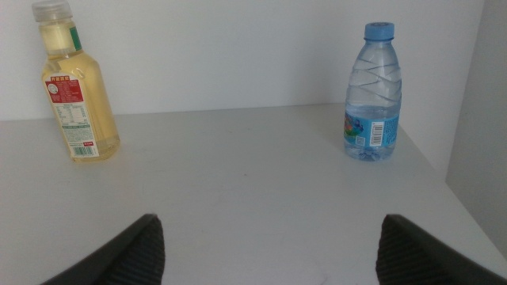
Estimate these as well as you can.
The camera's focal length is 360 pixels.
The yellow bottle seen at (78,94) lies to the gripper's left.
Along the tool axis, the yellow bottle seen at (78,94) sits beyond the tool tip by 34 cm.
